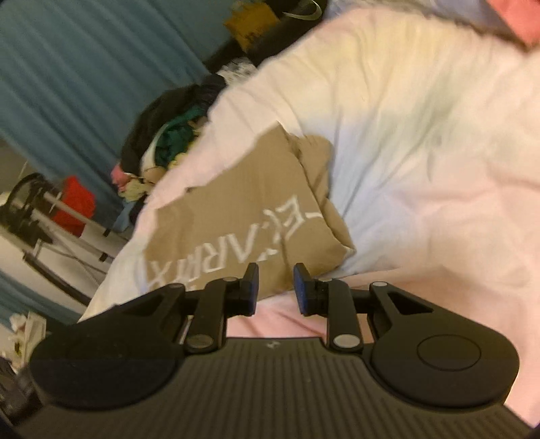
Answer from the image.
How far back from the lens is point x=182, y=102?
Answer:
about 1000 millimetres
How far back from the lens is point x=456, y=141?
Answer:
about 199 millimetres
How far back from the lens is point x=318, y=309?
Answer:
about 89 millimetres
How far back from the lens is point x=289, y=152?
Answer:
about 266 millimetres
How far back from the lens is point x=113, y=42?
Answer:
about 979 millimetres
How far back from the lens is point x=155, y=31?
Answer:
about 1086 millimetres
